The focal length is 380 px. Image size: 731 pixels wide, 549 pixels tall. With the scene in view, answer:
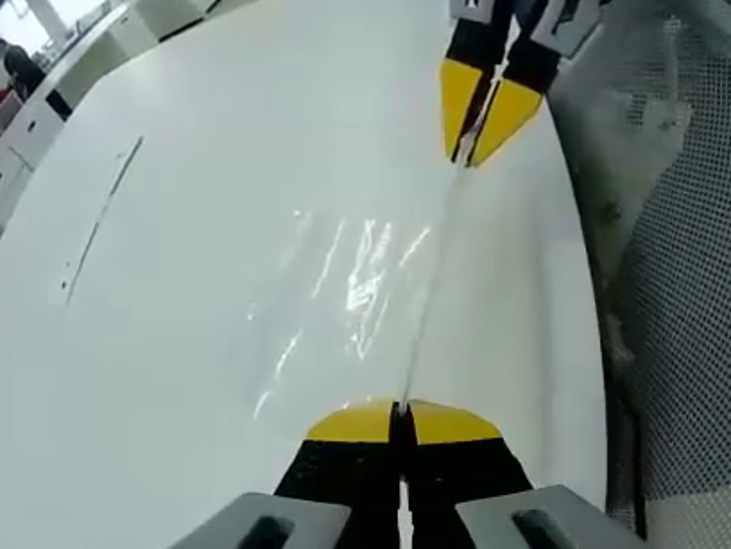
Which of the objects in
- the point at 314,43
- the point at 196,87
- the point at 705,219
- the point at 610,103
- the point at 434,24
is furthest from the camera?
the point at 196,87

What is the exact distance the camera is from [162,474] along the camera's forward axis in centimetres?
25.7

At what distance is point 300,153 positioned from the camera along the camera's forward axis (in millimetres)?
366

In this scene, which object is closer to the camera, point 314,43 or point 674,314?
point 674,314

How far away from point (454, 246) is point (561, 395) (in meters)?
0.129

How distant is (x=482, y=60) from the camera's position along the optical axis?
0.157 metres

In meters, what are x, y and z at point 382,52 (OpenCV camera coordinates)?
(0.018, -0.272, 0.411)

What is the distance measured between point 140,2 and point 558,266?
4.228 meters

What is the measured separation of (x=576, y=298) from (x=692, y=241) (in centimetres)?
8.7

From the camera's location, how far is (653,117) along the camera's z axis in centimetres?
18.5

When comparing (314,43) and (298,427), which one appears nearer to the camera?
(298,427)

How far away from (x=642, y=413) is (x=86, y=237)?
2.148 ft

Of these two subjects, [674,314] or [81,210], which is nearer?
[674,314]

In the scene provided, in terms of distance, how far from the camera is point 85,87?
2.233 metres

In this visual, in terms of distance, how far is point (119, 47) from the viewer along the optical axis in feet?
7.328

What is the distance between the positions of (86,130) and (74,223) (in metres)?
0.388

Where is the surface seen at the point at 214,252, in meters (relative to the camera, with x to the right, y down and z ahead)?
(-0.145, -0.018, 0.342)

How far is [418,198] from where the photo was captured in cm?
29.6

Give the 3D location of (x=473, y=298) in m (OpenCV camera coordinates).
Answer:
(0.072, 0.017, 0.247)

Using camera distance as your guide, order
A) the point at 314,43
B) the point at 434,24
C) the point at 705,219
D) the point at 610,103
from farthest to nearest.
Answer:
1. the point at 314,43
2. the point at 434,24
3. the point at 610,103
4. the point at 705,219

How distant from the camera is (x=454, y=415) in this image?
0.321ft

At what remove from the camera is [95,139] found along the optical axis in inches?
24.69

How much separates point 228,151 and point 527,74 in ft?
1.172
